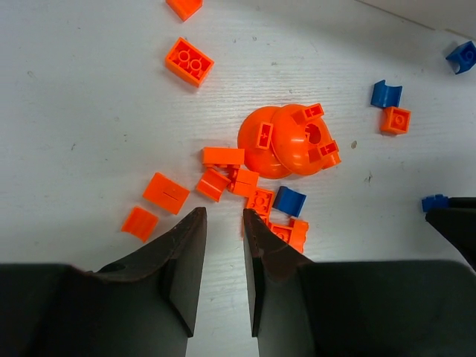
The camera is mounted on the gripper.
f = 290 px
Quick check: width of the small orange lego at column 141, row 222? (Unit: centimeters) 1.6 cm
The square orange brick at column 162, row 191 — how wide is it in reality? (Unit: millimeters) 16 mm
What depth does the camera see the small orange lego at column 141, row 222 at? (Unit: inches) 6.7 in
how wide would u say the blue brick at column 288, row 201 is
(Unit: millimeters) 19 mm
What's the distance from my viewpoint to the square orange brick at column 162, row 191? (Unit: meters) 0.163 m
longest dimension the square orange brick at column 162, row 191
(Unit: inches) 0.9 in
